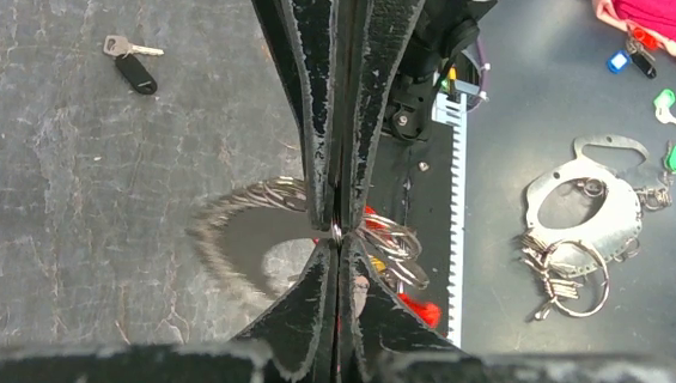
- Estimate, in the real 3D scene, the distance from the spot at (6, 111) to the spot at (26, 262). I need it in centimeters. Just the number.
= 13.3
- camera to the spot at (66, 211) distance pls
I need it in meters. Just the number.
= 0.424
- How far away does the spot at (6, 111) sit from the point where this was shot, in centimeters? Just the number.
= 43.7
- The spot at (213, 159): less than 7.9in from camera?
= no
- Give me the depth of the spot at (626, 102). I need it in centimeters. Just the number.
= 69.4
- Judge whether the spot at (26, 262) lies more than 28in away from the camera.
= no
